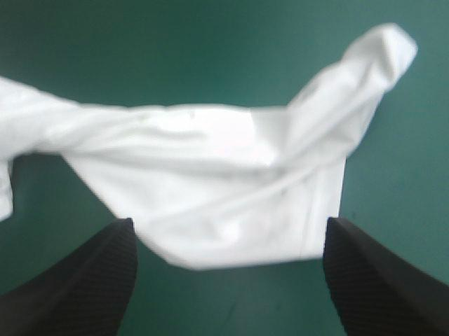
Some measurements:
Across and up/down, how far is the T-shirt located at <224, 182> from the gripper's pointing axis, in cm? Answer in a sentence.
Move the gripper 0.1 cm to the left and 6.0 cm down.
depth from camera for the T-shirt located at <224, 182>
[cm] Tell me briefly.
30.6 cm or so.
